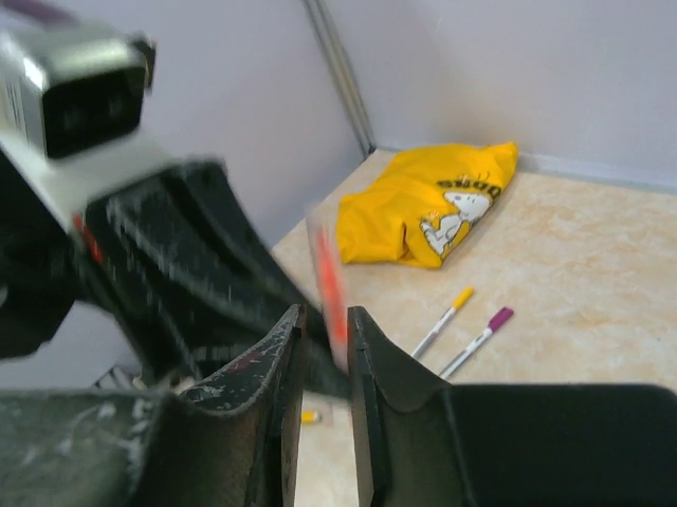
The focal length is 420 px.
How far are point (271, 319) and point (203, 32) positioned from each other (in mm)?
710

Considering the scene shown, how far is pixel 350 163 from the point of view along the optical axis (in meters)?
1.017

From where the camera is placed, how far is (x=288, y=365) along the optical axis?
0.112 meters

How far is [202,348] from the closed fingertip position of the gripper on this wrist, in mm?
73

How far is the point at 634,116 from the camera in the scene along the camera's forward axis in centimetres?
58.3

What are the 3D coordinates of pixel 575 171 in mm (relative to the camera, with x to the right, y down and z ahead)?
(396, -143, 686)

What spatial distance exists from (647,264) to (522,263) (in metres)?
0.149

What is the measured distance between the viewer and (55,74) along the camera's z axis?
13.2 centimetres

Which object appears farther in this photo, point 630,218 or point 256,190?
point 256,190

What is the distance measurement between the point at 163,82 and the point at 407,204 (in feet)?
1.492

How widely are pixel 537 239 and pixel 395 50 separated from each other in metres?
0.454

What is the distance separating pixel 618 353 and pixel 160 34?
0.791 metres

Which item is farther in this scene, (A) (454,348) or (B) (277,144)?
(B) (277,144)

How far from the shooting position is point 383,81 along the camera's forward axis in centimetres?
86.9

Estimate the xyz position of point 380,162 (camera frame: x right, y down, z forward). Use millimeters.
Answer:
(94, -213, 932)

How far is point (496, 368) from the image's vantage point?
0.500 m

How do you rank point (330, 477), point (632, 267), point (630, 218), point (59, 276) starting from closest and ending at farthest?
point (59, 276) < point (330, 477) < point (632, 267) < point (630, 218)

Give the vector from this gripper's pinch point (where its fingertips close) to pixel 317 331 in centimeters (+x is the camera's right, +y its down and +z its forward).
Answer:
(-0.5, 1.1, 2.3)

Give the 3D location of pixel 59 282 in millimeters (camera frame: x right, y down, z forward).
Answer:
(-154, 14, 226)

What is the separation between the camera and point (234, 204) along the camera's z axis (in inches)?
7.39

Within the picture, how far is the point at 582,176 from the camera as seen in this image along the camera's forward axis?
67.6 centimetres

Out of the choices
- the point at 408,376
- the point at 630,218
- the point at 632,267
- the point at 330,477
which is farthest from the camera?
the point at 630,218

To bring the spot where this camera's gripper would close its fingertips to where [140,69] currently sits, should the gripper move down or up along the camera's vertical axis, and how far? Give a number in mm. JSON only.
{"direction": "up", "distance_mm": 91}

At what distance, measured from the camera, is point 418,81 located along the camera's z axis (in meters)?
0.807

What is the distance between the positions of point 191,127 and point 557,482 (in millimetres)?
801

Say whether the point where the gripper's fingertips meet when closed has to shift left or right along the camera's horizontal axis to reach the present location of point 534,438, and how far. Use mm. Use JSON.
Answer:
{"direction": "right", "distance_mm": 19}

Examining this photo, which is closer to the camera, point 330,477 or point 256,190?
point 330,477
